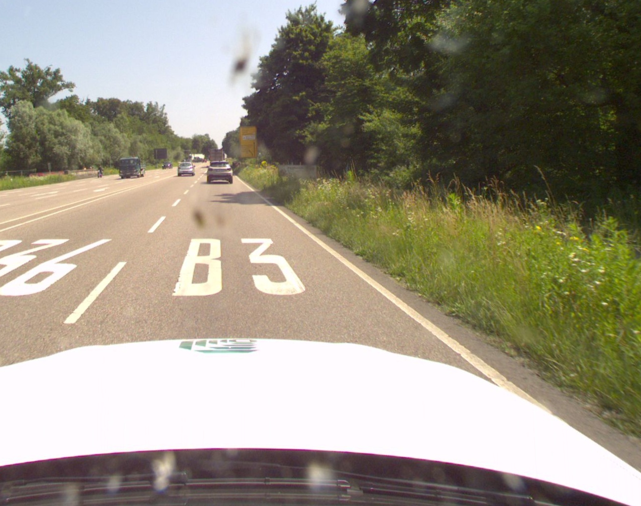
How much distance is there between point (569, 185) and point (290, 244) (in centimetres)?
1123

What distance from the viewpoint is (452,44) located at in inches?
578

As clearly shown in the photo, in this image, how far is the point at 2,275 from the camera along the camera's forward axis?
5867 mm

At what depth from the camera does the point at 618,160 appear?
52.5 ft

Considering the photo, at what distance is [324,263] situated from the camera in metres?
7.47

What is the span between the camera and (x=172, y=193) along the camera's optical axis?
21048 millimetres

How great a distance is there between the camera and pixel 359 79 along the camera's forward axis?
3300 centimetres

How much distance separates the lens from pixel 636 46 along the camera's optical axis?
1278 cm

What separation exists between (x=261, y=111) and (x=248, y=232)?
46.7 m

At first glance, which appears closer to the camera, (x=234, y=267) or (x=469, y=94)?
(x=234, y=267)

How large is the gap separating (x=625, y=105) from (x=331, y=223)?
11184mm

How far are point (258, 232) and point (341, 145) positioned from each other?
2736cm

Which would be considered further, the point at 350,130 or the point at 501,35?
the point at 350,130

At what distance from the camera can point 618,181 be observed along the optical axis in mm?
16568

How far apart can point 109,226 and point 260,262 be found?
524 centimetres

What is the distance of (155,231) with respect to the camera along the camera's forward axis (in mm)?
9808

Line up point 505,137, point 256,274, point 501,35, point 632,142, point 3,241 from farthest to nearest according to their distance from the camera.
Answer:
point 505,137 > point 632,142 > point 501,35 > point 3,241 > point 256,274

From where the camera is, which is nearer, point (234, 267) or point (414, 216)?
point (234, 267)

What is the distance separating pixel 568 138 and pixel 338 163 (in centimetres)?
3018

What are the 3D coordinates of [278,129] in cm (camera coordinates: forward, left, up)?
(5109, 466, 1311)

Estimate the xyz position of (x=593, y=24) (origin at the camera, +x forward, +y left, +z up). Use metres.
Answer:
(12.97, -6.66, 5.71)

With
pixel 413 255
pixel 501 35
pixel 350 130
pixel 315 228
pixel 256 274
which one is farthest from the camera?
pixel 350 130

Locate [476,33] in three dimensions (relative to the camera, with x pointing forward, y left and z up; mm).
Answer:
(14855, -4570, 6523)
